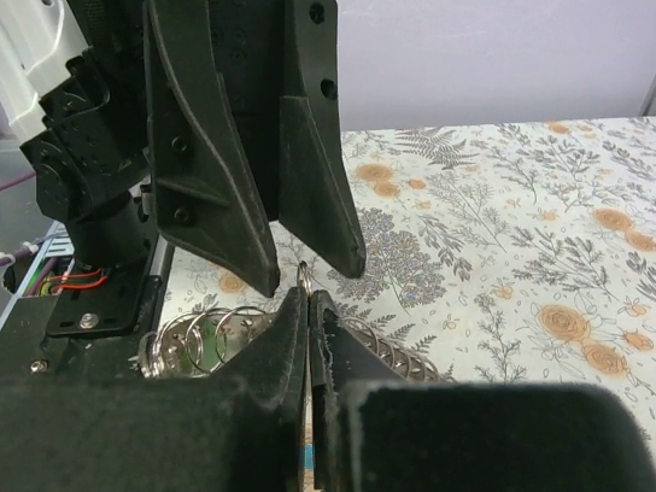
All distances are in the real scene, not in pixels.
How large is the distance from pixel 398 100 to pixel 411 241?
318 millimetres

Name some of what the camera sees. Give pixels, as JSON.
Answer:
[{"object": "thin metal ring", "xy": [303, 271]}]

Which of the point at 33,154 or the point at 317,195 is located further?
the point at 33,154

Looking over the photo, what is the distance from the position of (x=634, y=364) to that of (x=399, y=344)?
0.175 meters

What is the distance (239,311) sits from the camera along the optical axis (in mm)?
391

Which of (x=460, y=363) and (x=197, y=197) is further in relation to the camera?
(x=460, y=363)

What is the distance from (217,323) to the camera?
0.378 m

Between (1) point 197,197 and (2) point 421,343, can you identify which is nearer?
(1) point 197,197

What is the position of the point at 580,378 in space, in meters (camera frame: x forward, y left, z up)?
(0.350, -0.185, -0.097)

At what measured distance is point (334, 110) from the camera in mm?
192

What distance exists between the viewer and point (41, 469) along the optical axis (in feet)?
0.099

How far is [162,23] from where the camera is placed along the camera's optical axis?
0.522ft

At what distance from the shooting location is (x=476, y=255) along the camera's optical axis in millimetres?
459

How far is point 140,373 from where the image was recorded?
1.145 ft

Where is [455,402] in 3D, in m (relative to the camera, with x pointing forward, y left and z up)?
(0.034, -0.009, -0.011)

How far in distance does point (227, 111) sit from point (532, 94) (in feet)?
2.244

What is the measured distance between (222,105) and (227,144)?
0.016 metres

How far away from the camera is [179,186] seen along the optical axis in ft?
0.581
